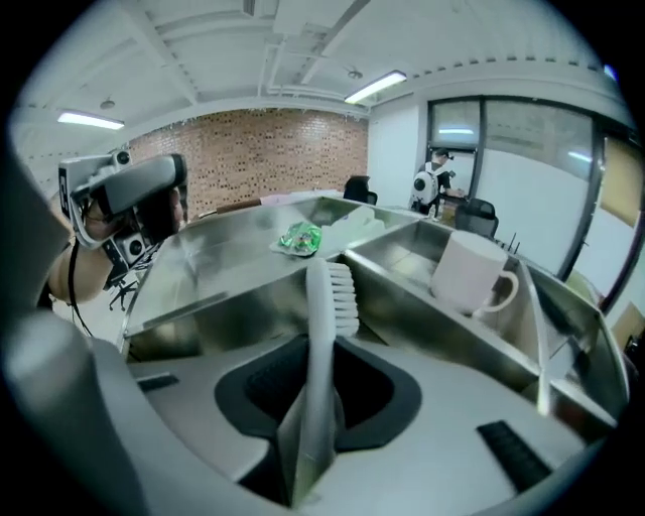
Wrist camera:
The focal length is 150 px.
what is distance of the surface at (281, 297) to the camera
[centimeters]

About 14.2 centimetres.

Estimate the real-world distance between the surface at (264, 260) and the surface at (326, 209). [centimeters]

My estimate is 30.8 centimetres.

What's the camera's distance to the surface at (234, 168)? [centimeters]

Depth: 247.9 centimetres.

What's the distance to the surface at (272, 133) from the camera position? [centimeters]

About 236.3 centimetres.

